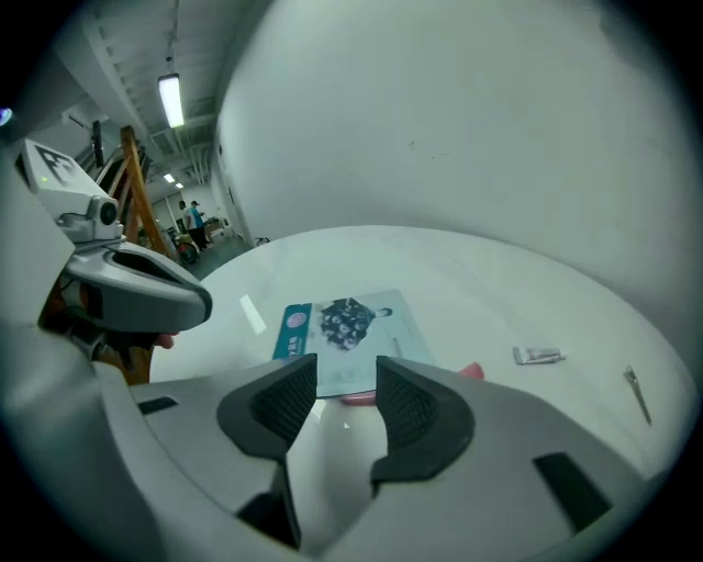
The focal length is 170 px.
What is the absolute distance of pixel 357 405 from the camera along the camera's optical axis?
0.374 feet

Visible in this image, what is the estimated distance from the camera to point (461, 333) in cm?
15.1

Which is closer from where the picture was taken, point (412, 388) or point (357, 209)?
point (412, 388)

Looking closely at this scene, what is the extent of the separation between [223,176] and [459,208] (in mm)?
3767

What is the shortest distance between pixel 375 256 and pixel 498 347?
0.770 feet

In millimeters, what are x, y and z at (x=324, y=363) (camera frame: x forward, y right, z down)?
(146, -24, 81)

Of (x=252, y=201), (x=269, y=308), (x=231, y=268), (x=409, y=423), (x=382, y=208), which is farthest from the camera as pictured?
(x=252, y=201)

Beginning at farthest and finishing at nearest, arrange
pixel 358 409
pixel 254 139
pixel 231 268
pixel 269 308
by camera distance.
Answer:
pixel 254 139, pixel 231 268, pixel 269 308, pixel 358 409

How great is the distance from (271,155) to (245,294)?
3.581ft

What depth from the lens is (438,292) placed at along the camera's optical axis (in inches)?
8.13

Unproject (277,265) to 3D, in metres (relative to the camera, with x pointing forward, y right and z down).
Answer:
(0.327, -0.150, -0.027)

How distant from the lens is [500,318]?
0.504 feet

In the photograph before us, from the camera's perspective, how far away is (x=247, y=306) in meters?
0.227

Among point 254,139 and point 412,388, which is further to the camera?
point 254,139

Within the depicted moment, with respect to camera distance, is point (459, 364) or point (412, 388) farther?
point (459, 364)

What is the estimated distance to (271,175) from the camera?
99.7cm

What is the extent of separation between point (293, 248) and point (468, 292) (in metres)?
0.366

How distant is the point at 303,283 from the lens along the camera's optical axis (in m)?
0.261

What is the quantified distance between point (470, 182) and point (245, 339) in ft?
1.700

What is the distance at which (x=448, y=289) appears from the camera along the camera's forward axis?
0.209 m

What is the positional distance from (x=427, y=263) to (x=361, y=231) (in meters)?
0.220

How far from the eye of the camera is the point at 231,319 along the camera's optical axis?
0.677ft

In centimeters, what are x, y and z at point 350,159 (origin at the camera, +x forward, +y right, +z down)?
(51.1, 0.4, -41.7)
